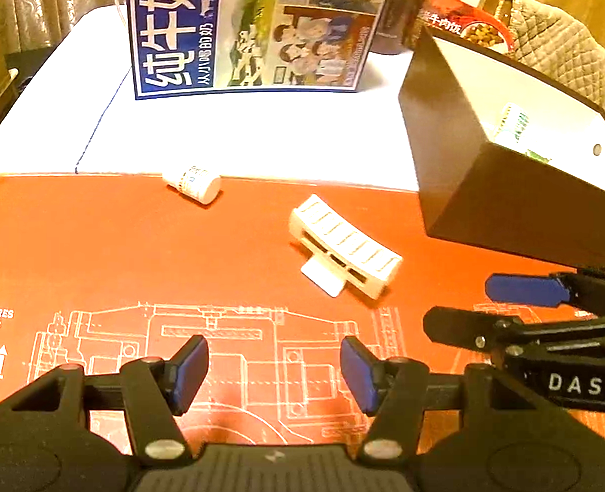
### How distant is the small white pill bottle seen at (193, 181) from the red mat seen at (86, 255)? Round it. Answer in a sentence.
Going straight from the red mat seen at (86, 255) to the small white pill bottle seen at (193, 181) covers 11 centimetres.

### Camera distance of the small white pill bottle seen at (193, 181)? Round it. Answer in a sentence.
In this image, the depth of the small white pill bottle seen at (193, 181) is roughly 30 centimetres.

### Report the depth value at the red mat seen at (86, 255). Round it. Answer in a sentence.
The camera sees the red mat seen at (86, 255) at a depth of 26 centimetres.

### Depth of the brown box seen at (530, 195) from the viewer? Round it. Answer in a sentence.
The distance from the camera to the brown box seen at (530, 195) is 28 centimetres.

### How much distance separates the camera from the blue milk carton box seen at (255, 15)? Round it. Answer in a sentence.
The blue milk carton box seen at (255, 15) has a depth from the camera of 33 centimetres.

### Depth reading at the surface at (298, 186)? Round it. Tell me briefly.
The surface at (298, 186) sits 35 centimetres from the camera.

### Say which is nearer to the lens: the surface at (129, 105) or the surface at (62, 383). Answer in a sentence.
Weighing the surface at (129, 105) against the surface at (62, 383) for camera distance, the nearer is the surface at (62, 383).

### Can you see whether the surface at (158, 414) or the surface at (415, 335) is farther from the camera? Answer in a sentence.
Of the surface at (158, 414) and the surface at (415, 335), the one with the larger depth is the surface at (415, 335).

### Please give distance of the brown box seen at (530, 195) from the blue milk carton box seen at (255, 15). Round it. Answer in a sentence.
As the crow flies, the brown box seen at (530, 195) to the blue milk carton box seen at (255, 15) is 32 centimetres.

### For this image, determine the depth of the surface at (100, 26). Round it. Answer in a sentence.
The image puts the surface at (100, 26) at a depth of 47 centimetres.

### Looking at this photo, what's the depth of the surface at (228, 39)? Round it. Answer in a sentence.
The image puts the surface at (228, 39) at a depth of 35 centimetres.

